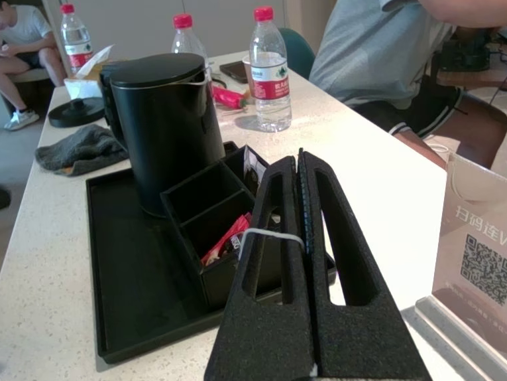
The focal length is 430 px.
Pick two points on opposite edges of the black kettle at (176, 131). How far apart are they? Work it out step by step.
Physical size ≈ 12.7 cm
Edges: (121, 143), (217, 123)
Apparent size = √((217 - 121)² + (143 - 123)²) = 98 px
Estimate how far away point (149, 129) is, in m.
0.511
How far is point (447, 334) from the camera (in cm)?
37.2
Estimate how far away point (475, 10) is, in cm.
83.6
